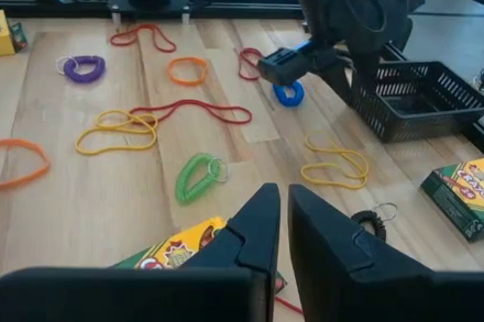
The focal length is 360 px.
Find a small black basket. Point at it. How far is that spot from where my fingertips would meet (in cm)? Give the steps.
Where the fingertips would meet: at (290, 198), depth ≈ 10.9 cm
Small black basket: at (415, 101), depth ≈ 50.9 cm
Ahead = object depth - fingertip depth = 50.9 - 10.9 = 40.0 cm
Right of the fingertips ≈ 21.8 cm
Down from the fingertips ≈ -7.0 cm
Straight-line distance = sqrt(ahead^2 + right^2 + down^2) = sqrt(40.0^2 + 21.8^2 + (-7.0)^2) = 46.1 cm
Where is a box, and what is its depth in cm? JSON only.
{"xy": [481, 195], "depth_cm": 34.6}
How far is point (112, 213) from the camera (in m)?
0.300
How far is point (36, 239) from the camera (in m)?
0.274
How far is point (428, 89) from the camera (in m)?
0.506
